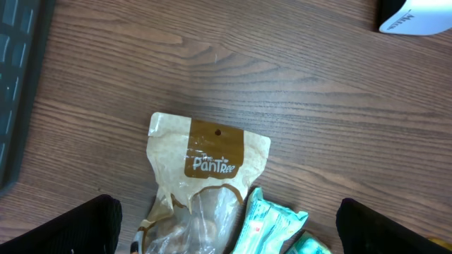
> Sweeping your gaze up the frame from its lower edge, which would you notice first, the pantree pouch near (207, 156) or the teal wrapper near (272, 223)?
The teal wrapper
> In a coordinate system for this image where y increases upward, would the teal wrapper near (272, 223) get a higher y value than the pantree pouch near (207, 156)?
No
